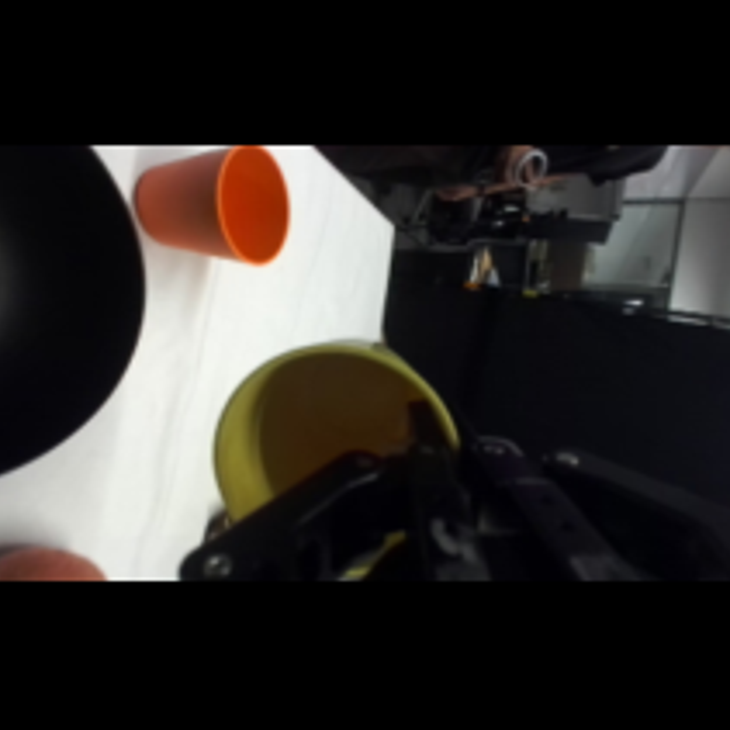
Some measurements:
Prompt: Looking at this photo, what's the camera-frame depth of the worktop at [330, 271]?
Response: 0.54 metres

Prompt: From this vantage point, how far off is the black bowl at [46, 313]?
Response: 0.23 metres

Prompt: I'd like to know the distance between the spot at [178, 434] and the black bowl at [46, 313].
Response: 0.15 metres

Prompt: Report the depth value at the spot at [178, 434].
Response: 0.35 metres

